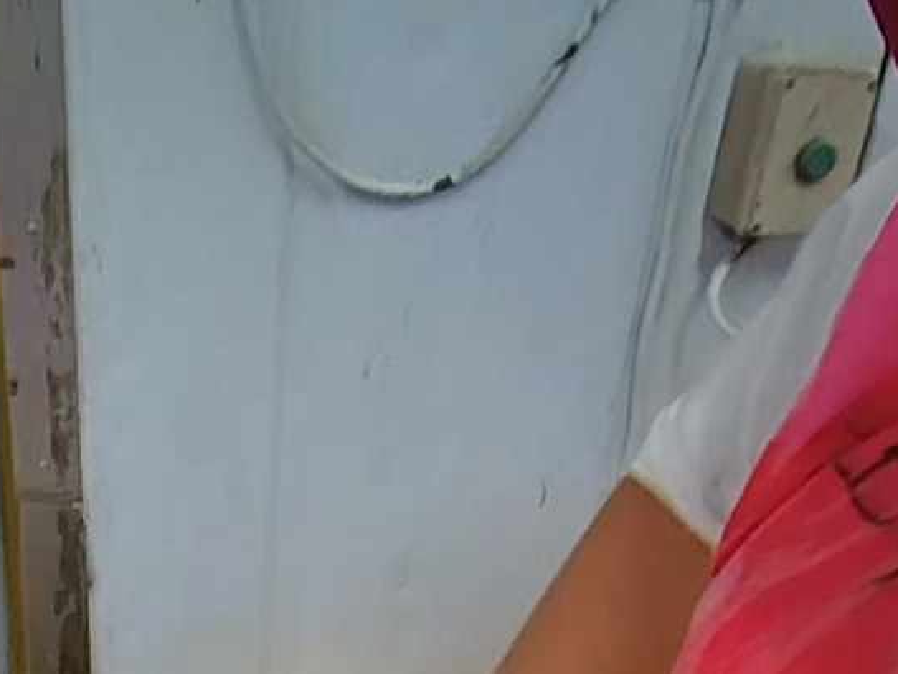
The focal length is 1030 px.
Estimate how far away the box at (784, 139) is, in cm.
77.9
